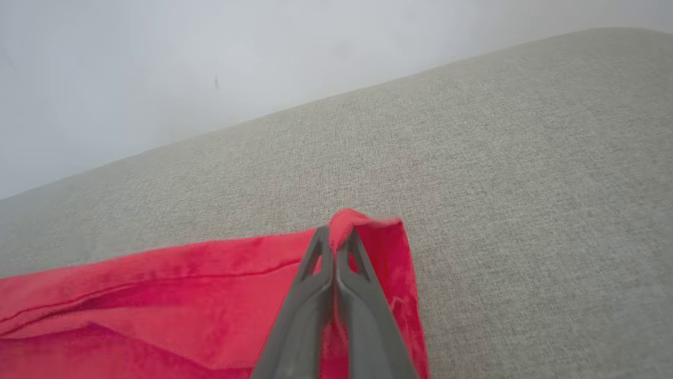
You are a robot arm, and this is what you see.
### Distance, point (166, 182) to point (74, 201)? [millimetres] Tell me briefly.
As the crow flies, point (166, 182) to point (74, 201) is 110 mm.

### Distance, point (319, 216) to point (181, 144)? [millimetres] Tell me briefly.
As the crow flies, point (319, 216) to point (181, 144) is 232 mm.

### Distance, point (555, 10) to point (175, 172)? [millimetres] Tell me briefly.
As the crow flies, point (555, 10) to point (175, 172) is 495 mm.

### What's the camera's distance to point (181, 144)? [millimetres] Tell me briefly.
The depth at point (181, 144) is 340 mm.

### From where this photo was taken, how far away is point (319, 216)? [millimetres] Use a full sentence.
From where the picture was taken, point (319, 216) is about 179 mm away.

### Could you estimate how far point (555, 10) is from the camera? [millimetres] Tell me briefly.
Point (555, 10) is at a depth of 407 mm.

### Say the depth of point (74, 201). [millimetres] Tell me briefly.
Looking through the camera, point (74, 201) is about 296 mm away.

